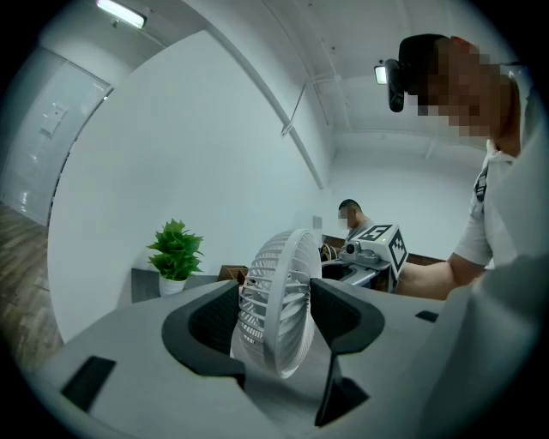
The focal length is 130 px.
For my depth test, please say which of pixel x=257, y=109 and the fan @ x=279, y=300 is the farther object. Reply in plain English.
Pixel x=257, y=109 sits farther back.
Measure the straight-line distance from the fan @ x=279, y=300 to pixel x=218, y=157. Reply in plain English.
Straight line: 0.785 m.
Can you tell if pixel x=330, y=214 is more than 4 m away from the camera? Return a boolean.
false
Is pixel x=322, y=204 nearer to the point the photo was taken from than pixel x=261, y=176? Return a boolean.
false
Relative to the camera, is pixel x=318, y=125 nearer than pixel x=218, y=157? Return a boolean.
false
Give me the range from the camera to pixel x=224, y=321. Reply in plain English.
Estimated at 0.063 m.
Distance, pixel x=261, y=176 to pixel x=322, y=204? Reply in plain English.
Somewhere around 1.513 m.
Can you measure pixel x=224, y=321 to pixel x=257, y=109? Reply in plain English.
About 1.147 m.
